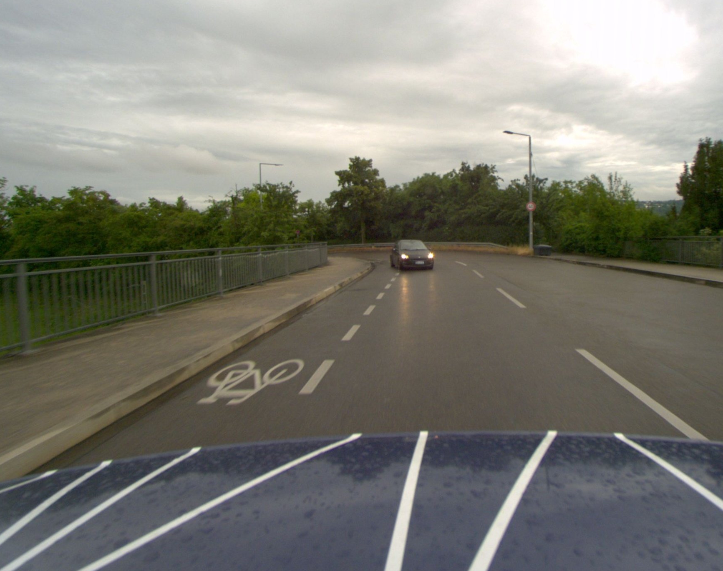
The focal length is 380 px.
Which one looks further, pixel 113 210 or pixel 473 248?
pixel 113 210

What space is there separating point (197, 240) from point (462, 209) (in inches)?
1027

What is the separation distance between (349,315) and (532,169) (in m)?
21.0

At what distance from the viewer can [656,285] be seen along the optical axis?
10778 mm

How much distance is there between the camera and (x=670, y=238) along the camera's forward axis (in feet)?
48.7

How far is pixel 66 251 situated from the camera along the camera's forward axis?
122ft

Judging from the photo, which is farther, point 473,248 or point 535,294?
point 473,248

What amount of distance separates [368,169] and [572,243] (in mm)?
25635

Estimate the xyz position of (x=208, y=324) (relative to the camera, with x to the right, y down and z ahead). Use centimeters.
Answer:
(-275, 68, 780)

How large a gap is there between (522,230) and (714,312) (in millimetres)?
22398

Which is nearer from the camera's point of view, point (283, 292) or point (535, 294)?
point (535, 294)

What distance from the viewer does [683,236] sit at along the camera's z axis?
14.2m

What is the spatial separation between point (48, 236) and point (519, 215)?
39914 mm

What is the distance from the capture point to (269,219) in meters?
26.0

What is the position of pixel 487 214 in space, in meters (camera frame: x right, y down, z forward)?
(11.08, -6.09, 31.42)

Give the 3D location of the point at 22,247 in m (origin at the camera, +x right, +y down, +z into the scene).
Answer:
(-31.72, -3.98, 42.20)

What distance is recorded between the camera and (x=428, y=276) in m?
15.2

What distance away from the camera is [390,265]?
73.3 ft

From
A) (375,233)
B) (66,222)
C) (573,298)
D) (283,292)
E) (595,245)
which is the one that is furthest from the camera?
(375,233)

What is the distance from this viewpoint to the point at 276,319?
806cm

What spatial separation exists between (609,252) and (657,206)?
16553 millimetres

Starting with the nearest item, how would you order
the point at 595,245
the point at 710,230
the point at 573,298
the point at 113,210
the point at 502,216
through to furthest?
the point at 573,298 < the point at 710,230 < the point at 595,245 < the point at 502,216 < the point at 113,210

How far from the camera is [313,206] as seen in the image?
1794 inches
